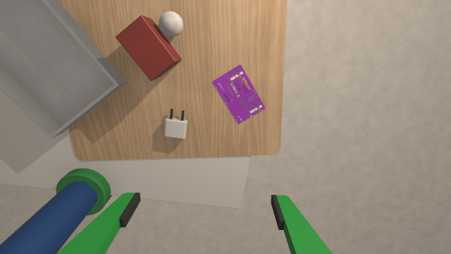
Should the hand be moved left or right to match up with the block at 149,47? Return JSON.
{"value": "left"}

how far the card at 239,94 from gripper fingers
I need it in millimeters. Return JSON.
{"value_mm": 295}

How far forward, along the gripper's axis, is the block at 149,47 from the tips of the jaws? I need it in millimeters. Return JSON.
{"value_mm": 237}

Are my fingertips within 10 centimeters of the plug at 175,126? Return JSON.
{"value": false}

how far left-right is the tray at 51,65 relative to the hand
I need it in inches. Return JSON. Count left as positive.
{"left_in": 10.5}

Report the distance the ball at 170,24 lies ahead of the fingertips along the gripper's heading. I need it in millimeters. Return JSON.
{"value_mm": 256}

